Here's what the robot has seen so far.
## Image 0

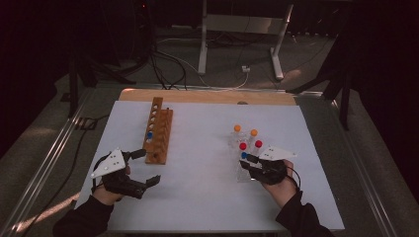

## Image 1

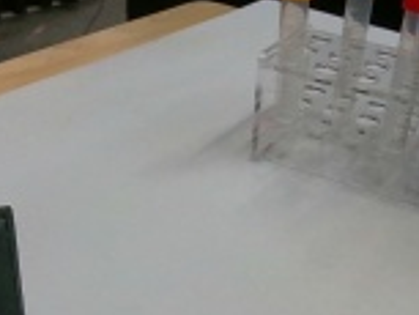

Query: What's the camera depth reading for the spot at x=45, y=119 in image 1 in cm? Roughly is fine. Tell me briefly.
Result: Its depth is about 45 cm.
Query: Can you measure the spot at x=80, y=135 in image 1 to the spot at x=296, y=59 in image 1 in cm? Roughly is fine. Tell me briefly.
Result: It's about 16 cm.
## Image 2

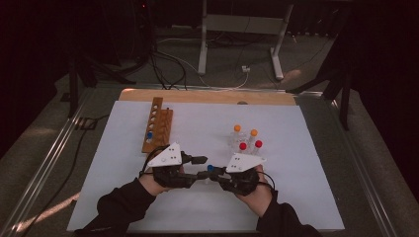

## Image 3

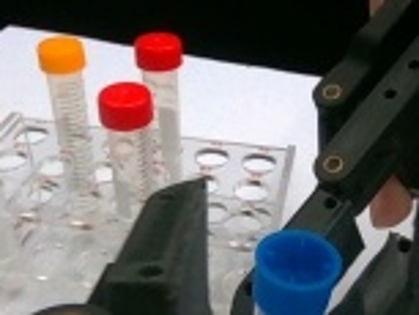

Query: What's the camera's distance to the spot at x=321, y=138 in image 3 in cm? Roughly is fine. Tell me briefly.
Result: I'd estimate 16 cm.
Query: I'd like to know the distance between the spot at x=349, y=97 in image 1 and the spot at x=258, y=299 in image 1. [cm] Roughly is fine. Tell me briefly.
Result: ~14 cm
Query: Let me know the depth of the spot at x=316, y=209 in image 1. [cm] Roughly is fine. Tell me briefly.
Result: 36 cm from the camera.
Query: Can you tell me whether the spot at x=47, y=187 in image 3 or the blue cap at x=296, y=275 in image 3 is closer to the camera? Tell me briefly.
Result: Looks like the blue cap at x=296, y=275 in image 3.
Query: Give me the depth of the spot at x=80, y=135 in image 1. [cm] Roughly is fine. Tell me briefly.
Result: Looks like 43 cm.
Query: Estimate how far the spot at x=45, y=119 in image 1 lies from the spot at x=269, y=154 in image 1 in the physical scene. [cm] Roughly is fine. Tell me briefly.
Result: Roughly 17 cm in a straight line.
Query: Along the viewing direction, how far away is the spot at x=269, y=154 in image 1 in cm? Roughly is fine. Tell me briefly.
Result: I'd estimate 40 cm.
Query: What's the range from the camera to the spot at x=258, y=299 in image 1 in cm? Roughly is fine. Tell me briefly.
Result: It's roughly 29 cm from the lens.
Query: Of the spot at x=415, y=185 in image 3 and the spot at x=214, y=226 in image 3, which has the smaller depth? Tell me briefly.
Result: The spot at x=415, y=185 in image 3 is in front.
